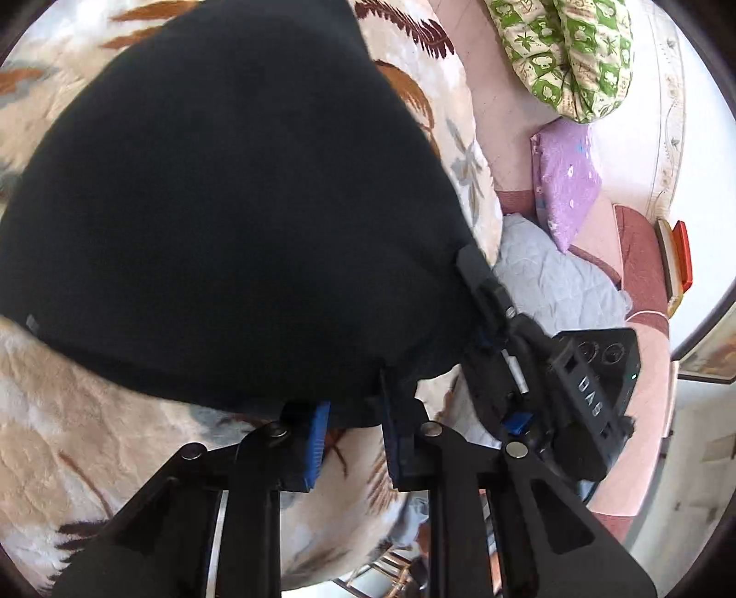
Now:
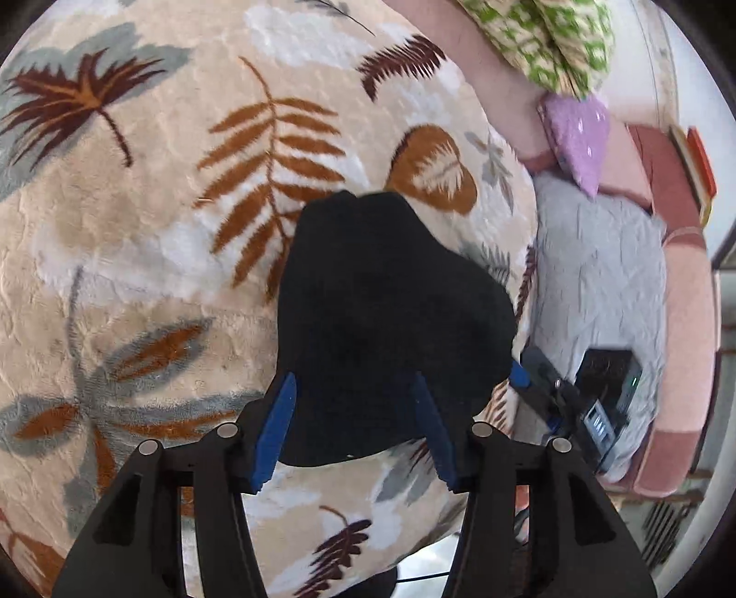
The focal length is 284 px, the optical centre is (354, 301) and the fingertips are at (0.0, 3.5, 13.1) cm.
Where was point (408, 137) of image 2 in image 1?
[381, 64]
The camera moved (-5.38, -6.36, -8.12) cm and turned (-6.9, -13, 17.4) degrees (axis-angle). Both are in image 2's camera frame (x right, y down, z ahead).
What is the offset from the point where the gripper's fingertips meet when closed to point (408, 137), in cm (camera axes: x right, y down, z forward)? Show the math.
Same point in image 1: (381, 64)
Lens distortion: too large to triangulate
Estimated depth ≈ 22.4 cm
Right of the camera ≈ 4.9 cm
Down from the camera ≈ -15.0 cm
From the fingertips = (right, down, depth) - fingertips = (4.9, -15.0, 22.4) - (0.0, 3.5, 13.1) = (4.9, -18.5, 9.3) cm
If I closed now, would that point be between the fingertips? no
